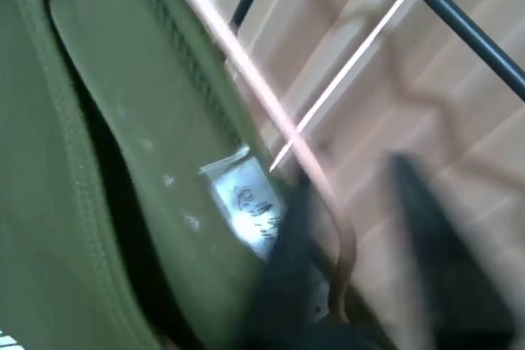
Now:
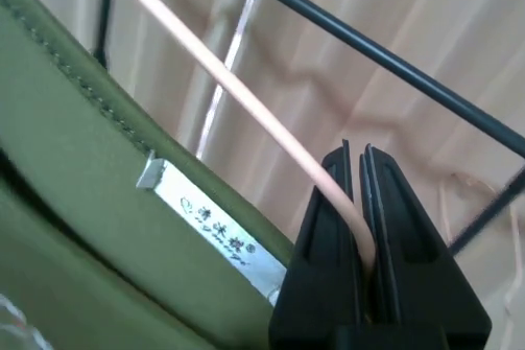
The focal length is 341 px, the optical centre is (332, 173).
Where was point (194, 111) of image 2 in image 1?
[297, 101]
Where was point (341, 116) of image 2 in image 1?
[452, 153]
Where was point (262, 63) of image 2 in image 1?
[387, 73]
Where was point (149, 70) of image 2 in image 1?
[267, 49]
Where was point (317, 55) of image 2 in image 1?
[456, 83]
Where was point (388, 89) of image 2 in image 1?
[521, 140]
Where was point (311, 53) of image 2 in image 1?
[445, 78]
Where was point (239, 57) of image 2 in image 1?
[363, 61]
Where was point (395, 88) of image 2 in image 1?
out of view
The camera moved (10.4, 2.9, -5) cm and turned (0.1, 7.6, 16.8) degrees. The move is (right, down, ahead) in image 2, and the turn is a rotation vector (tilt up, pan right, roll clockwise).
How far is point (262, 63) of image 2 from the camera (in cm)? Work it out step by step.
In image 1: (387, 73)
Lens distortion: small
Corrected for the turn = (387, 73) rotated by (-0.1, -7.6, -16.8) degrees = (311, 69)
Parallax in x = 311 − 262 = 49 px
Pixels from centre = 311 − 332 = -21 px
Depth = (focal length × move right − pixels from centre × move ahead) / parallax = (341 × 10.4 − (-21) × (-5)) / 49 = (3546.4 − 105) / 49 = 3441.4 / 49 = 70.2 cm
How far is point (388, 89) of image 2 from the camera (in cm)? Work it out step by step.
In image 1: (521, 140)
Lens distortion: small
Corrected for the turn = (521, 140) rotated by (-0.1, -7.6, -16.8) degrees = (450, 99)
Parallax in x = 450 − 388 = 62 px
Pixels from centre = 450 − 332 = 118 px
Depth = (focal length × move right − pixels from centre × move ahead) / parallax = (341 × 10.4 − 118 × (-5)) / 62 = (3546.4 − (-590)) / 62 = 4136.4 / 62 = 66.7 cm
